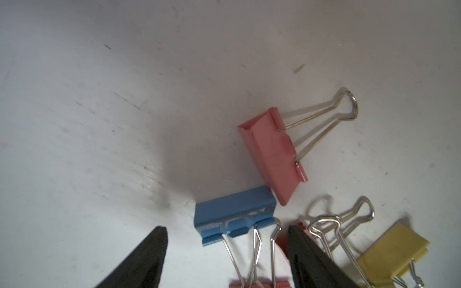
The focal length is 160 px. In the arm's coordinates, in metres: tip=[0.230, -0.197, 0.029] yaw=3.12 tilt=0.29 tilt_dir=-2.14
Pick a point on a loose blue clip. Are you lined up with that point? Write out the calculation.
Loose blue clip: at (234, 214)
Spot straight below the gripper: (226, 224)
Error right in the picture ~ 0.006 m
Error up in the picture ~ 0.005 m
Picture right, in the arm's axes = (cos(yaw), sin(yaw)) = (cos(3.12), sin(3.12)) = (-1.000, 0.022)
Picture up, in the arm's axes = (-sin(yaw), cos(yaw)) = (-0.022, -1.000)
Move = error right * picture right + error up * picture up = 0.006 * (-1.000, 0.022) + 0.005 * (-0.022, -1.000) = (-0.006, -0.005) m
New position = tip + move = (0.230, -0.197) + (-0.006, -0.005) = (0.224, -0.202) m
Distance to move = sqrt((-0.006)**2 + (-0.005)**2) = 0.008 m
Lined up (within 0.02 m)? 0.008 < 0.02, so yes
